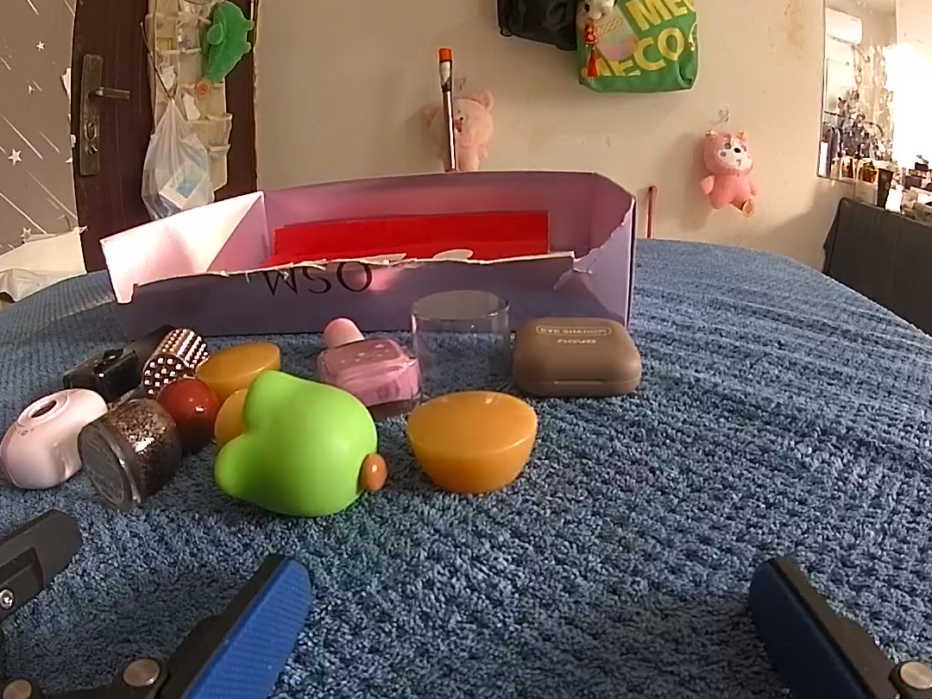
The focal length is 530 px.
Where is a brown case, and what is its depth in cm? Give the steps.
Pixel: (576, 357)
Edges: (512, 357), (639, 357)
Span in pixels = 639 - 512 = 127 px
Physical span: about 4.8 cm
Distance from the camera = focal length * physical span / span in pixels = 530 * 4.8 / 127 = 20.0 cm
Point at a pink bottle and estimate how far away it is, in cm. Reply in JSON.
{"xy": [368, 365], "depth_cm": 18.1}
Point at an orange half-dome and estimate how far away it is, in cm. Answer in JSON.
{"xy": [473, 438], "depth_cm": 14.3}
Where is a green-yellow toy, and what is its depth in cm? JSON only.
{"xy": [296, 443], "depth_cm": 12.1}
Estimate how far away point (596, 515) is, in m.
0.139
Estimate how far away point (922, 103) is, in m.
1.204
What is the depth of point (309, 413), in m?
0.126
